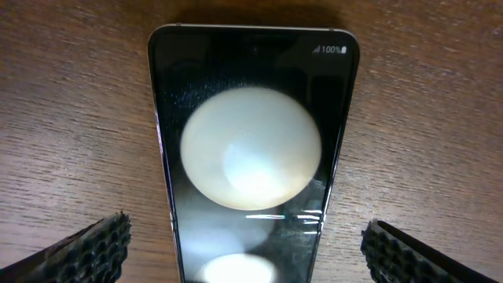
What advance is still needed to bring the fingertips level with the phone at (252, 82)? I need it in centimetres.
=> Approx. 2.0 centimetres.
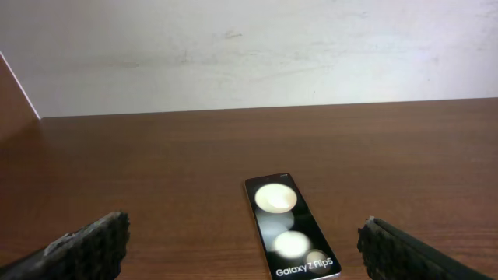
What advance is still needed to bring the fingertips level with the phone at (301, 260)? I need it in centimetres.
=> Approx. 10.8 centimetres.
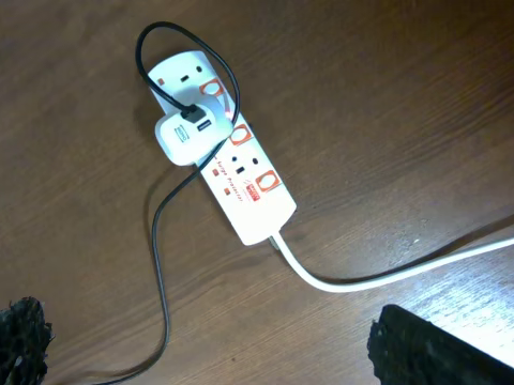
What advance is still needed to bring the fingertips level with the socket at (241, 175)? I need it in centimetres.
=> Approx. 25.1 centimetres.
